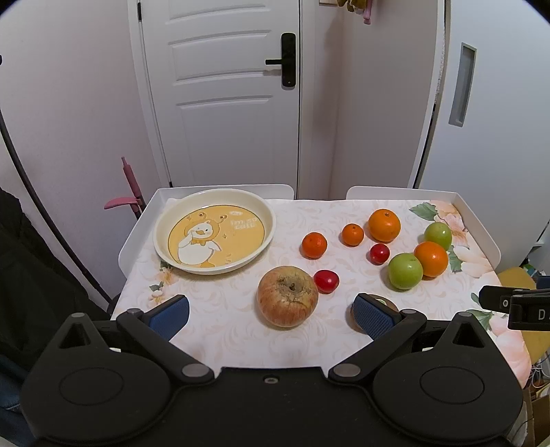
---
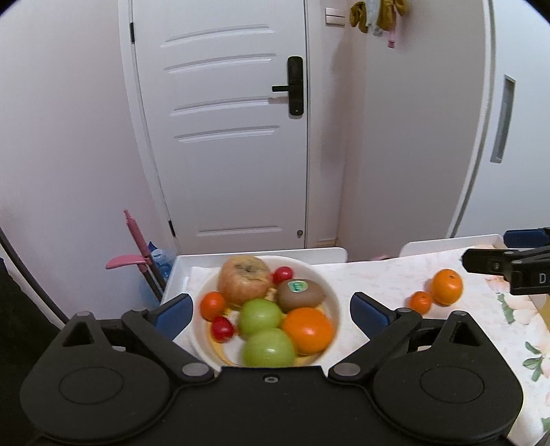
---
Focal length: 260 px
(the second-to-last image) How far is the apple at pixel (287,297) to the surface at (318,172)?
1251 mm.
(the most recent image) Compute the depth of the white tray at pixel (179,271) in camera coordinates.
379 mm.
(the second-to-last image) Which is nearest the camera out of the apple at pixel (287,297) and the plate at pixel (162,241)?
The apple.
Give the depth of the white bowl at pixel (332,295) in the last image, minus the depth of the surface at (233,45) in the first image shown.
-600 mm.
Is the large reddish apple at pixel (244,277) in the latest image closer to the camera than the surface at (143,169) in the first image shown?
Yep.
